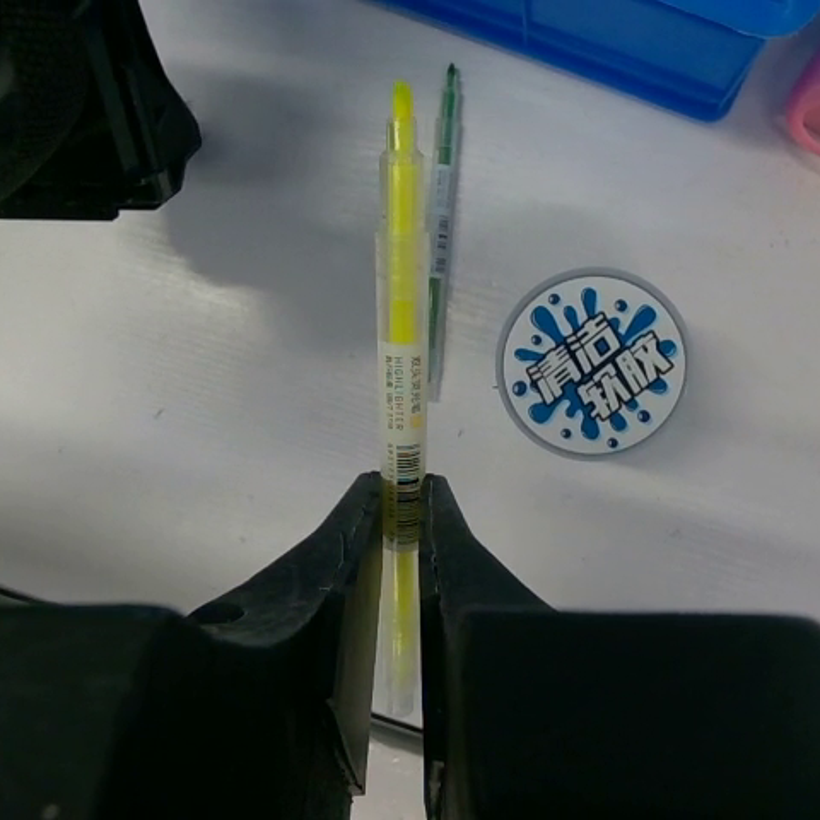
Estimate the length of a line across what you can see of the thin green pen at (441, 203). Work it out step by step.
True size ≈ 14.5 cm
Edge pixels: (430, 400), (449, 66)
Size in pixels = √((449 - 430)² + (400 - 66)²) = 335 px
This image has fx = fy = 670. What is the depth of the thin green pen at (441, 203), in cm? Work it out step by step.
Distance = focal length · true size / size in pixels = 670 · 14.5 / 335 = 29.0 cm
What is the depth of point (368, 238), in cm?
29.9
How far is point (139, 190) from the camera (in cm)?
22.6
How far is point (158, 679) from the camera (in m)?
0.032
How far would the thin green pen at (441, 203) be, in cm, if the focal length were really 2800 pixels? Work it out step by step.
Distance = focal length · true size / size in pixels = 2800 · 14.5 / 335 = 121.2 cm
